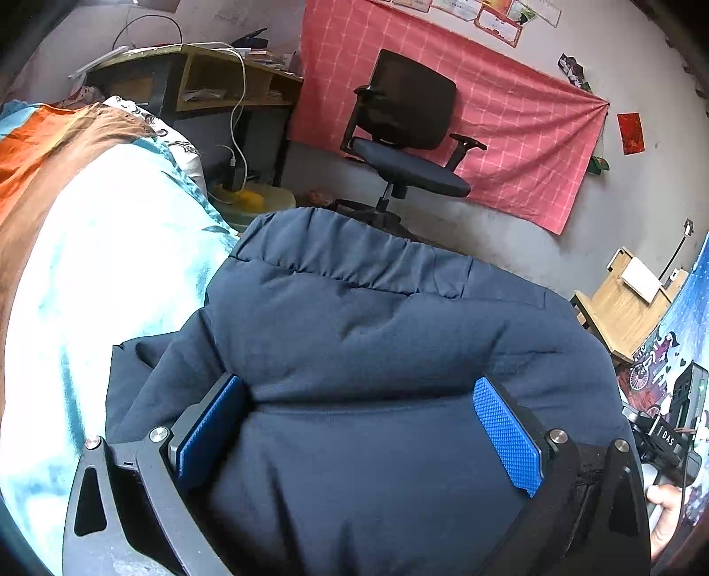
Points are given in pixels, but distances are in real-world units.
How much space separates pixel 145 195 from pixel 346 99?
1.291 meters

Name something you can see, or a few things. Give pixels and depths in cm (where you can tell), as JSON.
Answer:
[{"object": "black office chair", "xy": [408, 124], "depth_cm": 107.2}, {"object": "light blue cover", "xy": [110, 275]}, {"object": "wall", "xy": [531, 248], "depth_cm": 158.8}, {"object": "dark navy padded jacket", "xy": [364, 346]}]

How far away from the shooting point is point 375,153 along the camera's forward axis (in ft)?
2.981

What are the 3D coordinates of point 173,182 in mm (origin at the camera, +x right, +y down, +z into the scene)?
(-181, -118, 210)

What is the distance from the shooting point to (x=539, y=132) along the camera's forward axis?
1087mm

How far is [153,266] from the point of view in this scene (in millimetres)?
150

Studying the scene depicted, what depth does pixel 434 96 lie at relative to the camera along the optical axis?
0.996 meters

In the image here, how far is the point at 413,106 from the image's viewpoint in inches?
39.78

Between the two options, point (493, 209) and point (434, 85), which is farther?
point (493, 209)

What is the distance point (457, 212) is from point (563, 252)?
36.32 inches

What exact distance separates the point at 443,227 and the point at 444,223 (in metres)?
0.032

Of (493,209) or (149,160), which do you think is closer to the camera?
(149,160)

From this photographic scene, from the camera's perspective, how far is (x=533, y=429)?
71mm

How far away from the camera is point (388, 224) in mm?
1291

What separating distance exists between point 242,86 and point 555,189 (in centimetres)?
178.8

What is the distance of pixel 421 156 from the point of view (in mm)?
1237

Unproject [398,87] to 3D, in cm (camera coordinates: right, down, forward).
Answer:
(19.9, -95.9, 94.8)

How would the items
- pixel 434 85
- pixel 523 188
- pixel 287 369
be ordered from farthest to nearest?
pixel 523 188 > pixel 434 85 > pixel 287 369
